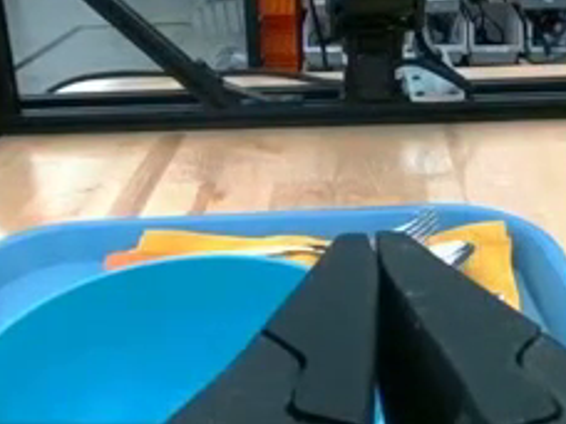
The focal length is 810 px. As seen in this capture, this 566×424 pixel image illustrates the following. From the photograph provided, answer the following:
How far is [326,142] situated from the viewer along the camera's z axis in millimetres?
703

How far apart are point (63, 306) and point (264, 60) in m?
2.412

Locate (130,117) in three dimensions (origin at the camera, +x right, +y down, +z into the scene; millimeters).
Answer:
(-143, -90, 754)

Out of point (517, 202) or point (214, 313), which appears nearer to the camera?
point (214, 313)

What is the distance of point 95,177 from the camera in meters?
0.663

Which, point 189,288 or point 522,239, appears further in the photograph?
point 522,239

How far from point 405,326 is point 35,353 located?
1.026ft

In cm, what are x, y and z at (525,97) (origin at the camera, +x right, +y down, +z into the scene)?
(22.0, -10.4, 72.1)

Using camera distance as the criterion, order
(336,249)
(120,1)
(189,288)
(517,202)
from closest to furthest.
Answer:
(336,249)
(189,288)
(517,202)
(120,1)

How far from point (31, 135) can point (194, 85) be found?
0.550 feet

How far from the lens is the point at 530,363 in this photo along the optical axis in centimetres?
7.0

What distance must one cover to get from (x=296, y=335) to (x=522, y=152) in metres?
0.611

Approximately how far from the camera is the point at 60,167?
68.5 cm

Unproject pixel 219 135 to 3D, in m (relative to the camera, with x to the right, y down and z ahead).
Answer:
(-0.058, -0.072, 0.733)

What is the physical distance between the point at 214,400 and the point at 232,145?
65.2 cm

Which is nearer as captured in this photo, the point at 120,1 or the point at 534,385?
the point at 534,385

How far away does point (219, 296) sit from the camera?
389mm

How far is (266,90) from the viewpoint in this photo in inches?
30.42

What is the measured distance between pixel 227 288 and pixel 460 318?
1.029 ft

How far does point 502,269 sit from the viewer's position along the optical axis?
45.1 centimetres

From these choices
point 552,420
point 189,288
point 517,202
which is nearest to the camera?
point 552,420

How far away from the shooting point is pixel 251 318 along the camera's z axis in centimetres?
38.7

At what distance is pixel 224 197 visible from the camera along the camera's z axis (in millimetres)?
611
